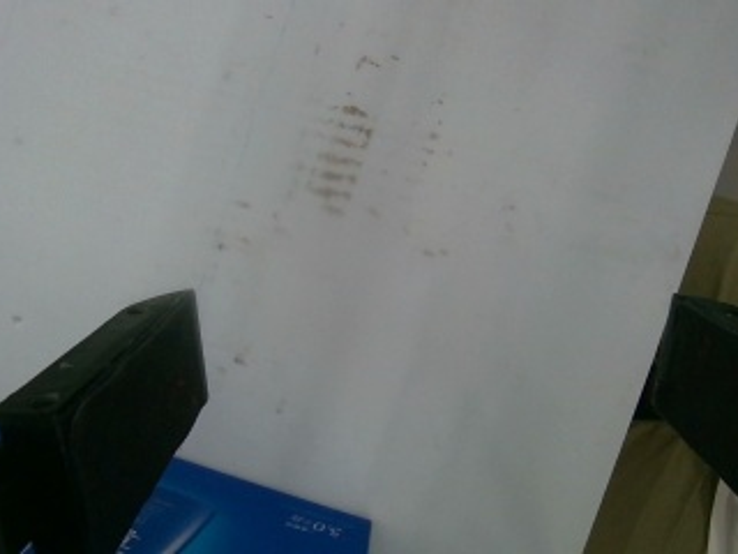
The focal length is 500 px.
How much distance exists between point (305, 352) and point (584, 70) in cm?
25.9

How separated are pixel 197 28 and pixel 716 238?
0.447m

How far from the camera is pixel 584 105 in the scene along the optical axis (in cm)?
32.2

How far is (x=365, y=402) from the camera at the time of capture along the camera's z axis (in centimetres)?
33.0

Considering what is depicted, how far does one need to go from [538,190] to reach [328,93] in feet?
0.496

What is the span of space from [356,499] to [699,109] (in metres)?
0.340

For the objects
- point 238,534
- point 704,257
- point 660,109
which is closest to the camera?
point 238,534

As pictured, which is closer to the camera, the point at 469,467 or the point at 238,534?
the point at 238,534

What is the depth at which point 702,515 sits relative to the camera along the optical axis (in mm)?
418

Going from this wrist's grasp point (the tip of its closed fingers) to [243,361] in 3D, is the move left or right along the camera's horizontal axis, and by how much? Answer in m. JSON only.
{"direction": "left", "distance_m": 0.095}

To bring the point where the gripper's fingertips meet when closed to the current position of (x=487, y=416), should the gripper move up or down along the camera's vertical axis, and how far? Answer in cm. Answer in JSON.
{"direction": "down", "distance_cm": 8.4}

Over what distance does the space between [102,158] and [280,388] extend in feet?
0.638

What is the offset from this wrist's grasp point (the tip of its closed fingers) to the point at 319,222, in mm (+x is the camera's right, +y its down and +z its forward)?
(-44, -43, 217)

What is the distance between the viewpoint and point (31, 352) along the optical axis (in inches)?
13.44

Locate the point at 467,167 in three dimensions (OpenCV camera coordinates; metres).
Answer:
(0.064, -0.071, 0.326)

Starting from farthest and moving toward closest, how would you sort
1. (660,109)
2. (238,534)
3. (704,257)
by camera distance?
1. (704,257)
2. (660,109)
3. (238,534)

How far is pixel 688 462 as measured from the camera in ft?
1.427

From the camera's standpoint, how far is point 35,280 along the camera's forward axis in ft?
1.117

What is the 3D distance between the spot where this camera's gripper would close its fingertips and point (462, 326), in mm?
220

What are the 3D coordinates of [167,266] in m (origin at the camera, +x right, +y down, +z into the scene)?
(-0.134, -0.007, 0.336)

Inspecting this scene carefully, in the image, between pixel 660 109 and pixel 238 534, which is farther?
pixel 660 109

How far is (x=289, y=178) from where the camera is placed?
331mm

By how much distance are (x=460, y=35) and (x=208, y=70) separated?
0.167 m

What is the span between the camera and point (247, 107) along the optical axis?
1.089 feet

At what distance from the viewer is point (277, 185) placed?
0.331 meters

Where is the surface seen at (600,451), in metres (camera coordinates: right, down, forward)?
(0.152, 0.114, 0.324)
